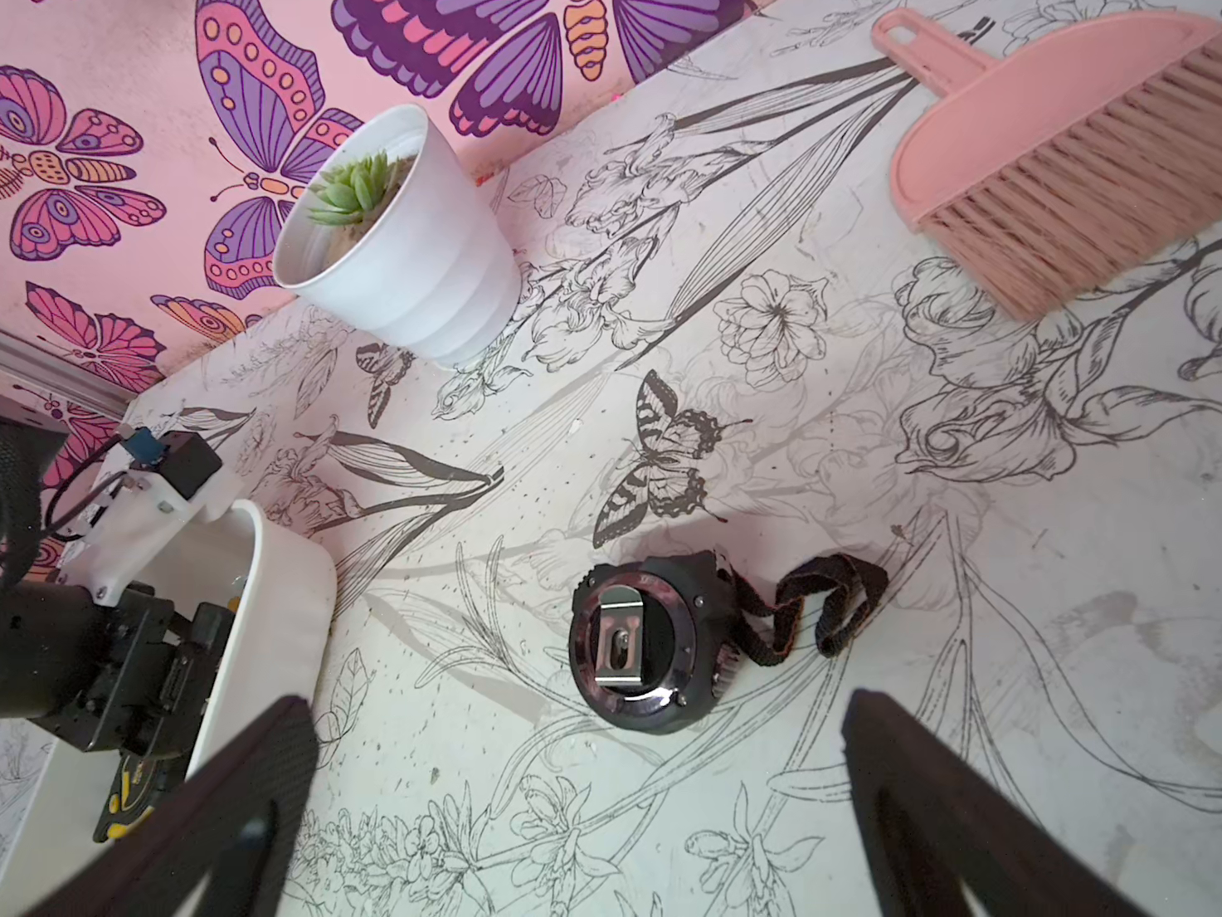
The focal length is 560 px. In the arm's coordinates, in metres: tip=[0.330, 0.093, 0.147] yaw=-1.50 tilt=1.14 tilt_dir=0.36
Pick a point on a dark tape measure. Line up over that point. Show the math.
Dark tape measure: pixel (661, 631)
Where the gripper would land: (789, 776)
Error right in the picture ≈ -0.029 m
Error up in the picture ≈ 0.041 m
Picture right, in the arm's axes = (cos(yaw), sin(yaw)) = (cos(-1.50), sin(-1.50)) = (0.071, -0.997)
Picture up, in the arm's axes = (-sin(yaw), cos(yaw)) = (0.997, 0.071)
Move = error right × picture right + error up × picture up = -0.029 × (0.071, -0.997) + 0.041 × (0.997, 0.071) = (0.039, 0.032) m
Target = tip + move = (0.330, 0.093) + (0.039, 0.032) = (0.369, 0.125) m
Distance to move = √(0.039² + 0.032²) = 0.050 m
Lined up to begin with (within 0.02 m)? 0.050 ≥ 0.02, so no
